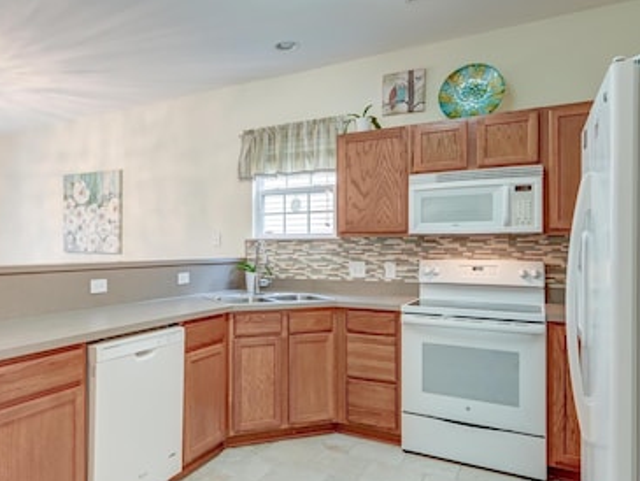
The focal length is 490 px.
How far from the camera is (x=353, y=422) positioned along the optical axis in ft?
10.4

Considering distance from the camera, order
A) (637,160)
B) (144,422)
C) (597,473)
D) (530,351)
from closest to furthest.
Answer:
(637,160), (597,473), (144,422), (530,351)

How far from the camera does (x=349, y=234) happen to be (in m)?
3.39

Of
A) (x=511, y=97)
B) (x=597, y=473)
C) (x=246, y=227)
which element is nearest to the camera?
(x=597, y=473)

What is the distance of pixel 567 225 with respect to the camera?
2.87m

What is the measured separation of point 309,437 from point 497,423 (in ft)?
3.52

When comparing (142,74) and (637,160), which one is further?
(142,74)

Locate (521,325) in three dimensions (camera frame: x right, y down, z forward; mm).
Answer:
(993, 431, 2734)

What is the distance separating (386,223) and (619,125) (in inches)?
79.9

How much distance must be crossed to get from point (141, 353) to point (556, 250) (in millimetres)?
2470

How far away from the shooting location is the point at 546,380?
2722mm

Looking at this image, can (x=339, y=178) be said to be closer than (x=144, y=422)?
No

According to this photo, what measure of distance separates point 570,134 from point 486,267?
0.86 metres

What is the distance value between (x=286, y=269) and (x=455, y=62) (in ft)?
6.16

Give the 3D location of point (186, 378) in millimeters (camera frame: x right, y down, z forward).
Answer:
(-697, 709, 2462)

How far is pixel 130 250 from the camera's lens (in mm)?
4674

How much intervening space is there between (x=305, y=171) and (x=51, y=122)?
3109 millimetres

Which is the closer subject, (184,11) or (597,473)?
(597,473)

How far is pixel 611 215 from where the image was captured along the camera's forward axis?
4.32 ft

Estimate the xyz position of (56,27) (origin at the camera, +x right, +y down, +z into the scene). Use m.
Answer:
(-1.62, -1.31, 2.77)

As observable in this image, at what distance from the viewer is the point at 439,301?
3.25 metres

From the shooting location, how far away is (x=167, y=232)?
14.6ft

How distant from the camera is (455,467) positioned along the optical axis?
283cm
